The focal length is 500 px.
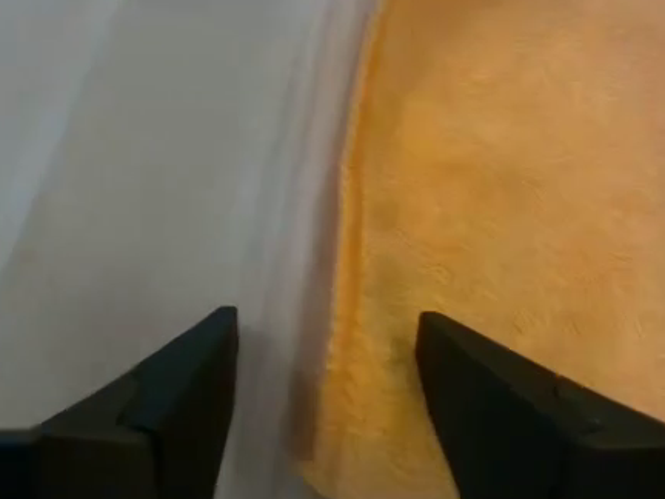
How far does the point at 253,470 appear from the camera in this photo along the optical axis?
0.099 m

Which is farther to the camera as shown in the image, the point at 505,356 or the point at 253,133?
the point at 253,133

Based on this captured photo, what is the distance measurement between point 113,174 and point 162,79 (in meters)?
0.026

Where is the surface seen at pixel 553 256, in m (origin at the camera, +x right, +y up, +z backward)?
(0.056, -0.002, -0.132)

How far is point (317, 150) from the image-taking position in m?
0.120

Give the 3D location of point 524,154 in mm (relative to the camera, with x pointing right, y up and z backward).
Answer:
(51, 25, -137)

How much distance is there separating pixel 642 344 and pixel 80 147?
0.470ft

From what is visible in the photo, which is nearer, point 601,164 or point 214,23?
point 214,23

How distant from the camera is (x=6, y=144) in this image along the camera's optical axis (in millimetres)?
97

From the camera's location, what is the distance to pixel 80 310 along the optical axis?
0.311ft

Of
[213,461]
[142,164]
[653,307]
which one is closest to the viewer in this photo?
[213,461]

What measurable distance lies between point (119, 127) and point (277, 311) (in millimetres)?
53

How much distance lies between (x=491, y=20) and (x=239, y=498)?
5.48 inches

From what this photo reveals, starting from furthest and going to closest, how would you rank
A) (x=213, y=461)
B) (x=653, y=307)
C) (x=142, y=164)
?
1. (x=653, y=307)
2. (x=142, y=164)
3. (x=213, y=461)

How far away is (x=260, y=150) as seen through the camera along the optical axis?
11.5 centimetres

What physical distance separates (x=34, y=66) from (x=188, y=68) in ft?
0.108

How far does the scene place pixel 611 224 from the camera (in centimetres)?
14.0

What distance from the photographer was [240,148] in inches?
4.47

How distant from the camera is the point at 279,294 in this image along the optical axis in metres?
0.110

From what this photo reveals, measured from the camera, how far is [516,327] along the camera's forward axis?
0.123 metres

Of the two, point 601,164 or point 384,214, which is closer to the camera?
point 384,214

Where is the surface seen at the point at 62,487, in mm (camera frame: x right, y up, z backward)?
(-20, -17, -34)

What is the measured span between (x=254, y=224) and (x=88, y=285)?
1.46 inches
